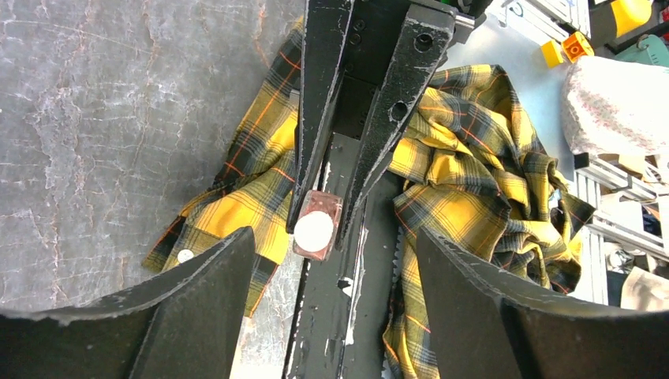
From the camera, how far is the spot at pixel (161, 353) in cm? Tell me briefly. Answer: The depth of the spot at pixel (161, 353) is 7.0cm.
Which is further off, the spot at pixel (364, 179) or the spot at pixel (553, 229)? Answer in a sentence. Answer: Of the spot at pixel (364, 179) and the spot at pixel (553, 229), the more remote from the camera is the spot at pixel (553, 229).
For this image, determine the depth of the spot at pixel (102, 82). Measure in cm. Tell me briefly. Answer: The camera depth at the spot at pixel (102, 82) is 33.2cm.
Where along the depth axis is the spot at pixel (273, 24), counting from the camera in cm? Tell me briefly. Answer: The depth of the spot at pixel (273, 24) is 43.3cm.
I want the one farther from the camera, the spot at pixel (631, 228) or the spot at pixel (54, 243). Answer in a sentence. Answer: Of the two, the spot at pixel (631, 228) and the spot at pixel (54, 243), the farther is the spot at pixel (631, 228).
